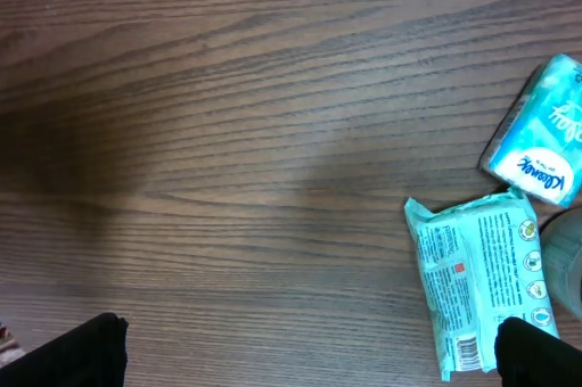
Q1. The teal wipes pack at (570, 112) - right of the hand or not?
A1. yes

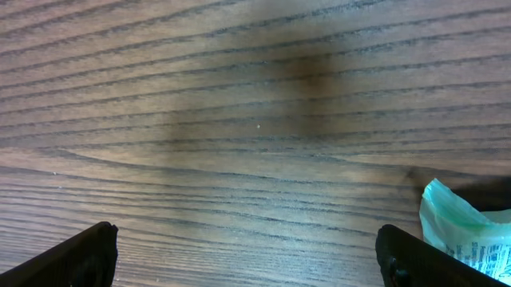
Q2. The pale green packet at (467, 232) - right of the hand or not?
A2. yes

